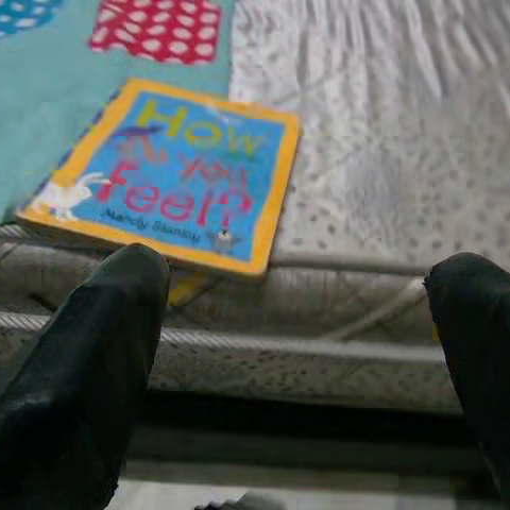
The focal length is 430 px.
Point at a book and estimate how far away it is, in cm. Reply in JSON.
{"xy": [172, 170], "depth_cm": 34.2}
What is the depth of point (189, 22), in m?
0.497
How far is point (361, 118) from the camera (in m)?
0.422
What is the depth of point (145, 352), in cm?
8.3
